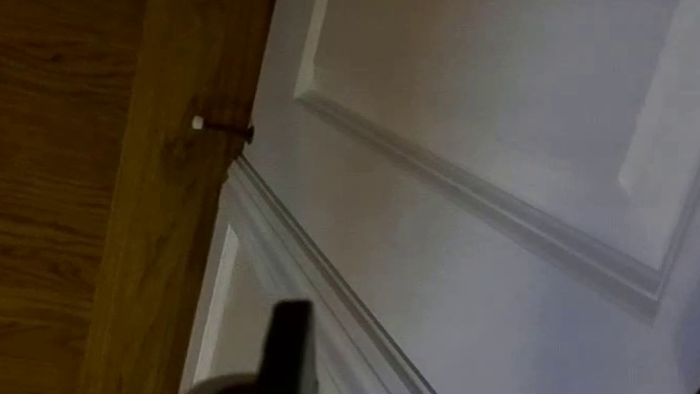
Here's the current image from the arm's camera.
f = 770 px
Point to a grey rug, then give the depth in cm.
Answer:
I don't see the grey rug anywhere in the frame.
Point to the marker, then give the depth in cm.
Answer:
I can't answer that: there isn't a marker in the photo.
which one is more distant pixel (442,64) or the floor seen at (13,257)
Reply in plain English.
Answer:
The floor seen at (13,257) is the more distant one.
